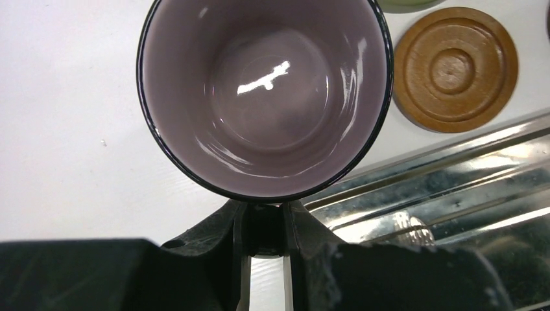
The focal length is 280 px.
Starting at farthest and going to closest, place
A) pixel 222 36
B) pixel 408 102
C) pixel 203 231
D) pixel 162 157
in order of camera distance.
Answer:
pixel 162 157, pixel 408 102, pixel 222 36, pixel 203 231

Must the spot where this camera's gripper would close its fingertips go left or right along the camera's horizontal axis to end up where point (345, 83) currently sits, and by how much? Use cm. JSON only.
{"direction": "right", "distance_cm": 3.2}

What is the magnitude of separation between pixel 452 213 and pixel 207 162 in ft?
0.813

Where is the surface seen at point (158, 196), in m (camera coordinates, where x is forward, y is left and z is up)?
(0.270, 0.116, -0.036)

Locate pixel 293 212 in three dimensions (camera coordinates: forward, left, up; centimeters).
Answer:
(10.2, -0.5, -1.9)

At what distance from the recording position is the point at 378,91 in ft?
0.318

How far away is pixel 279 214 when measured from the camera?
0.366 feet

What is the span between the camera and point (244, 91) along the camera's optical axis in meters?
0.122

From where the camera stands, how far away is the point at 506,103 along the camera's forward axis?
244mm

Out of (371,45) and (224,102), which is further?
(224,102)

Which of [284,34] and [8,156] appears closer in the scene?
[284,34]

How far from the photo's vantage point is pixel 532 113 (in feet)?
0.827

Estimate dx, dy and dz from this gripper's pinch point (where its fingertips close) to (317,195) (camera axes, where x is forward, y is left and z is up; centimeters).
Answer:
(10.9, -4.0, -1.8)

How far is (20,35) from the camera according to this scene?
0.874 ft

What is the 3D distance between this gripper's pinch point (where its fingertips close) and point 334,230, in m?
0.139

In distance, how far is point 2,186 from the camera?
0.276 m

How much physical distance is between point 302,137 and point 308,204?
0.482 ft

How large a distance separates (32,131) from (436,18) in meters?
0.390

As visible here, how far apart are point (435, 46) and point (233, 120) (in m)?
0.216

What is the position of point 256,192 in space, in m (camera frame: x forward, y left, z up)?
(0.102, 0.008, -0.012)

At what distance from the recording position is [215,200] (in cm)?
26.8

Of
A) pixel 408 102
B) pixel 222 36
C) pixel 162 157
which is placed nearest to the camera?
pixel 222 36

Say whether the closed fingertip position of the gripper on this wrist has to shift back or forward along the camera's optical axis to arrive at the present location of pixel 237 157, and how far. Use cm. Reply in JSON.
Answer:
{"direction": "back", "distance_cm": 3.5}

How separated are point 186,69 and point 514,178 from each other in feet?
0.972

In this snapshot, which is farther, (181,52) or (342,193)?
(342,193)

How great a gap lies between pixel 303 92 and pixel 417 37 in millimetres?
180

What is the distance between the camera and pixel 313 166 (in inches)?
4.21
